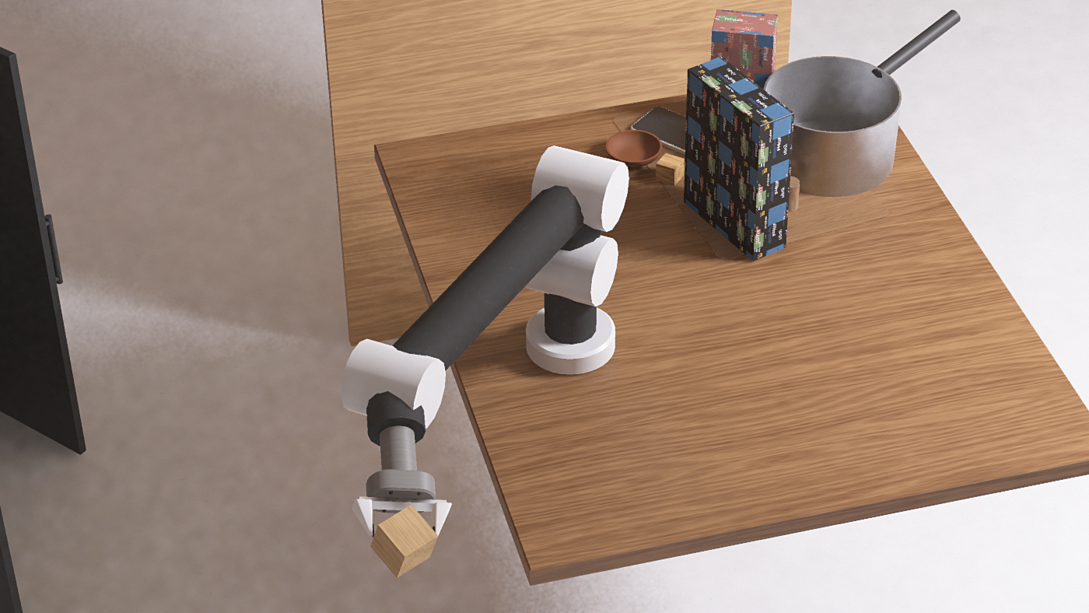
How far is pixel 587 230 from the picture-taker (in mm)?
3133

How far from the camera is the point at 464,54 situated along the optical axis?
3999 mm

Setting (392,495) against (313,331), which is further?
(313,331)

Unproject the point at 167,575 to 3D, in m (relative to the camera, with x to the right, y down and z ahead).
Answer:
(-0.602, 0.429, 3.880)

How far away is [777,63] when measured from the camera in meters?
4.177

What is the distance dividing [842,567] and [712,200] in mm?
747

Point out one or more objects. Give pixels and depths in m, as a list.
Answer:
- bowl (634, 148): 3.622 m
- block (670, 169): 3.539 m

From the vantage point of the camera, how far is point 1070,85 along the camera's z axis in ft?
16.172

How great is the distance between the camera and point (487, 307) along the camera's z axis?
9.924 ft

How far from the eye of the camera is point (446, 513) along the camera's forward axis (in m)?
2.890

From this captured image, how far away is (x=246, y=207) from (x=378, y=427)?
1.780m

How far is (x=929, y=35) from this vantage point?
361.8cm

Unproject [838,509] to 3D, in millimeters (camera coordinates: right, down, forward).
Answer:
(365, 253, 3023)

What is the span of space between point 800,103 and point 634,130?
0.255 m

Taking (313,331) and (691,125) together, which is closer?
(691,125)

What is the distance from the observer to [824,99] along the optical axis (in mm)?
3651

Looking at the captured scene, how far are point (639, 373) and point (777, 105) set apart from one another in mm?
416

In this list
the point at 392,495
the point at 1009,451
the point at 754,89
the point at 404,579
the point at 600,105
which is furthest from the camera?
the point at 600,105
